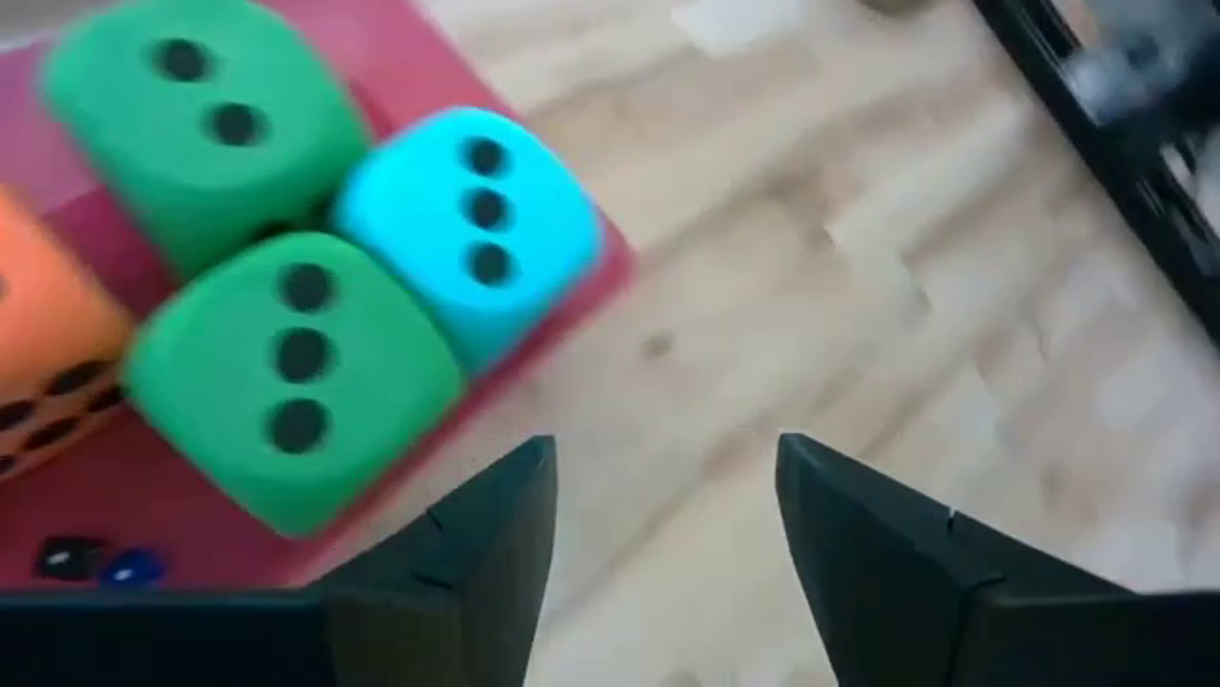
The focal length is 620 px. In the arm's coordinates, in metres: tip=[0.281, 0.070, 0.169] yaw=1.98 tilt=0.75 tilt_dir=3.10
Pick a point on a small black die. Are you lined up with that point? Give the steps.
Small black die: at (69, 554)
Where the gripper would land, going straight down: (482, 510)
Error right in the picture ≈ -0.142 m
Error up in the picture ≈ -0.018 m
Picture right, in the arm's axes = (cos(yaw), sin(yaw)) = (cos(1.98), sin(1.98)) = (-0.398, 0.917)
Picture up, in the arm's axes = (-sin(yaw), cos(yaw)) = (-0.917, -0.398)
Move = error right × picture right + error up × picture up = -0.142 × (-0.398, 0.917) + (-0.018) × (-0.917, -0.398) = (0.073, -0.123) m
New position = tip + move = (0.281, 0.070) + (0.073, -0.123) = (0.354, -0.053) m
Length of the move = √(0.073² + (-0.123)²) = 0.143 m
Lined up (within 0.02 m)? 0.143 ≥ 0.02, so no
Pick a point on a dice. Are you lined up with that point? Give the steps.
Dice: at (464, 207)
Where the gripper would land, going straight down: (482, 510)
Error right in the picture ≈ -0.027 m
Error up in the picture ≈ 0.100 m
Picture right, in the arm's axes = (cos(yaw), sin(yaw)) = (cos(1.98), sin(1.98)) = (-0.398, 0.917)
Picture up, in the arm's axes = (-sin(yaw), cos(yaw)) = (-0.917, -0.398)
Move = error right × picture right + error up × picture up = -0.027 × (-0.398, 0.917) + 0.100 × (-0.917, -0.398) = (-0.081, -0.065) m
New position = tip + move = (0.281, 0.070) + (-0.081, -0.065) = (0.200, 0.005) m
Length of the move = √((-0.081)² + (-0.065)²) = 0.104 m
Lined up (within 0.02 m)? 0.104 ≥ 0.02, so no
